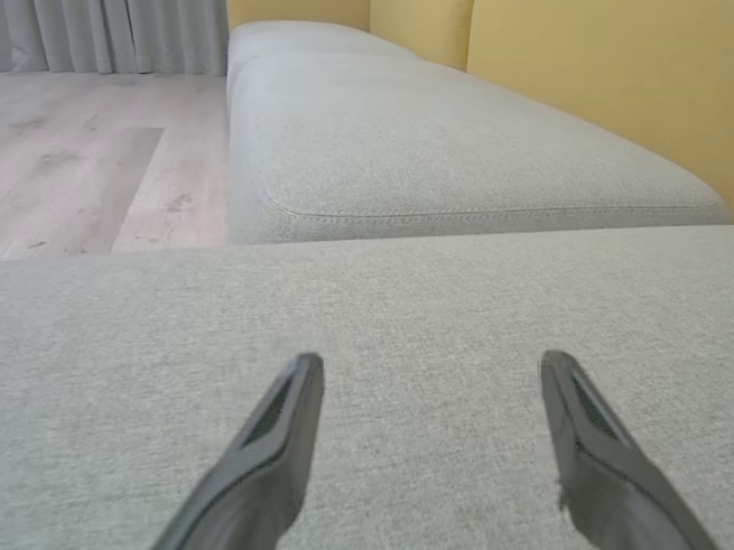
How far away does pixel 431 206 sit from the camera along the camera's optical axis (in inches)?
20.87

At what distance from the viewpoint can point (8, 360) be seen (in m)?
0.217

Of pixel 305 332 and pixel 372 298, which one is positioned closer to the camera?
pixel 305 332

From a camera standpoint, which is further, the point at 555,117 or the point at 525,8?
the point at 525,8

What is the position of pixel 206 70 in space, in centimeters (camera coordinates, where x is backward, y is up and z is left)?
(-342.9, 118.7, 92.0)

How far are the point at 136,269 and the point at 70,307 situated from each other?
53 mm

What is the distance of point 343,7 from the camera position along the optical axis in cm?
258.2

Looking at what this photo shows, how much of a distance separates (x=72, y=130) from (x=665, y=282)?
225.1cm

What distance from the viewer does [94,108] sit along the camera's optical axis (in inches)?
96.30

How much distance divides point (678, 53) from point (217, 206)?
1.098 meters

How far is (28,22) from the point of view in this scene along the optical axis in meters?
3.146

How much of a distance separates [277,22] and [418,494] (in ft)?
8.510

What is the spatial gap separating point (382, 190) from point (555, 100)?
0.715 metres

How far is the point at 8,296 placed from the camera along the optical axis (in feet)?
0.887

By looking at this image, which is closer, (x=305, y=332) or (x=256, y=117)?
(x=305, y=332)

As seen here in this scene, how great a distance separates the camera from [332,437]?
0.174 metres

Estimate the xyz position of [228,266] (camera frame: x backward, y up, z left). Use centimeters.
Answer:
(-31.1, 0.4, 7.5)

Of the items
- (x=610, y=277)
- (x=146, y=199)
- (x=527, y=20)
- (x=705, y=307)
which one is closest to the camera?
(x=705, y=307)

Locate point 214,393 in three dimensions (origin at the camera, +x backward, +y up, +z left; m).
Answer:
(-0.196, -0.042, 0.053)

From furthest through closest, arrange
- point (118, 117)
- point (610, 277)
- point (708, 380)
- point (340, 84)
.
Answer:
point (118, 117) → point (340, 84) → point (610, 277) → point (708, 380)

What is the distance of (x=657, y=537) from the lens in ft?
0.206

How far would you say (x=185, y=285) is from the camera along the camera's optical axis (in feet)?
0.930

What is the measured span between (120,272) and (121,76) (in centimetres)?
329.3
